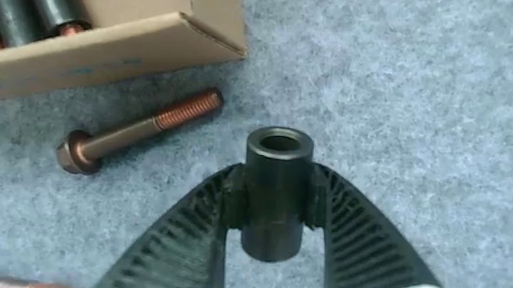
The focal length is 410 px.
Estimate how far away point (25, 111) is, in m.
0.202
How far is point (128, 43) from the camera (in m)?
0.138
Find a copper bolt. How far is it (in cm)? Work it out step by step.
Position in the image: (79, 155)
Edges: (58, 160), (211, 112)
Size in pixels = √((211 − 58)² + (160 − 112)²) = 160 px
Actual size ≈ 6.9 cm
Distance = focal length × actual size / size in pixels = 410 × 6.9 / 160 = 17.7 cm
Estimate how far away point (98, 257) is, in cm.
18.4
